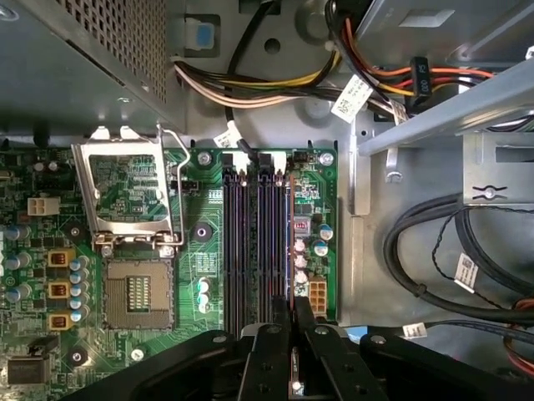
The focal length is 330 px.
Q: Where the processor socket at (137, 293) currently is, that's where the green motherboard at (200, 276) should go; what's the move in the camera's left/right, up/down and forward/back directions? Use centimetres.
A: 3.8 to the left / 1.0 down / 0.2 back
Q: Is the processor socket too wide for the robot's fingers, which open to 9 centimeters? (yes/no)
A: no
